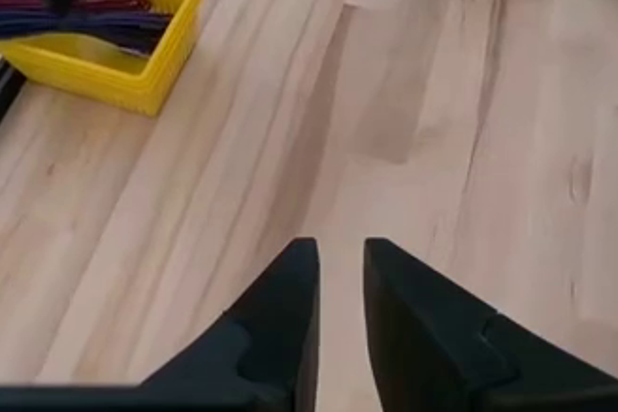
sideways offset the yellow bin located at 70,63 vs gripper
Should be 6.9 inches left.
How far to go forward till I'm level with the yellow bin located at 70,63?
Close to 14.3 inches.
